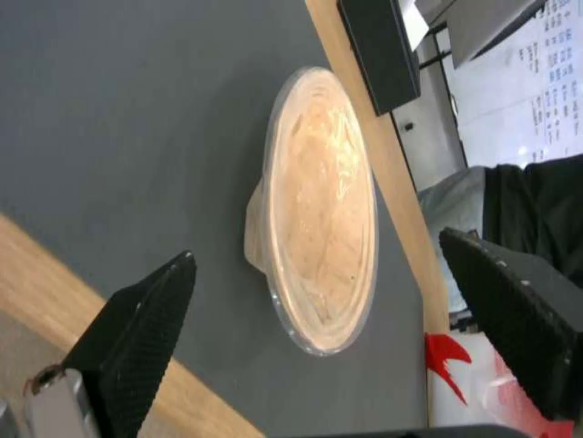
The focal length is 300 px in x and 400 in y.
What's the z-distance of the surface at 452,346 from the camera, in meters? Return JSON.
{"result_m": 0.615}

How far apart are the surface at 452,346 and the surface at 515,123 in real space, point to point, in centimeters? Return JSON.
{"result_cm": 208.2}

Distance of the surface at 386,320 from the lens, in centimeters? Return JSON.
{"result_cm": 47.9}

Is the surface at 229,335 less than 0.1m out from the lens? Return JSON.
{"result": false}

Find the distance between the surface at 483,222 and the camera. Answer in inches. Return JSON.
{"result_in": 38.2}

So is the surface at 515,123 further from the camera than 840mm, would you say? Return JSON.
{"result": true}

